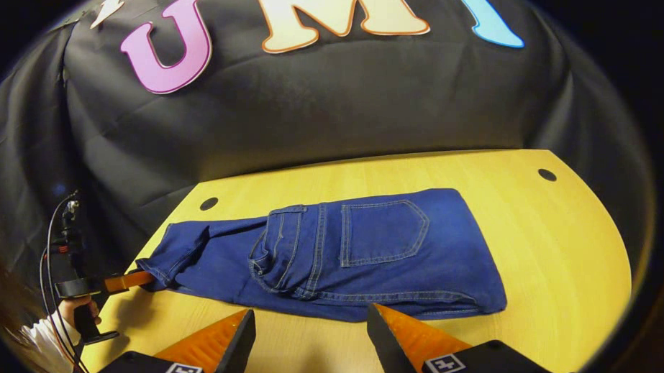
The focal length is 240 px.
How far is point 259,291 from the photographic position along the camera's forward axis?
0.265 metres

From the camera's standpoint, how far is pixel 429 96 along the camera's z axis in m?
0.448

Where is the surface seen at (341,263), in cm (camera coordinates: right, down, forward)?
(1.3, 10.8, 27.1)

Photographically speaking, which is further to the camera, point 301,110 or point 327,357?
point 301,110

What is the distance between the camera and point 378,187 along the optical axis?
46.2cm

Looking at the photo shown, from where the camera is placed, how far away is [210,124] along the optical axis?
501mm

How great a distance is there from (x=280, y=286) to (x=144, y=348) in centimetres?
29.0

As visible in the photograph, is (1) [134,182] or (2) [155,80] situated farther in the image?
(1) [134,182]

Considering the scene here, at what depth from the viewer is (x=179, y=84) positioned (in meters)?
0.423

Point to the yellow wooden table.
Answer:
(558,251)

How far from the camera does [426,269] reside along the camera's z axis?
0.769 ft

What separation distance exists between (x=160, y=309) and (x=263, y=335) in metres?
0.220

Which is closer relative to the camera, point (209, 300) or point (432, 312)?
point (432, 312)

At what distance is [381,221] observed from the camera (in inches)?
12.56

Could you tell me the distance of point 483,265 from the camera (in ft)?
0.736

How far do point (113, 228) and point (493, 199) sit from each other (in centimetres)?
121.2

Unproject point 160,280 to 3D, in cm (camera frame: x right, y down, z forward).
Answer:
(-28.9, 17.3, 27.7)

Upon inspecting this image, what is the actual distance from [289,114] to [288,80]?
3.63 inches
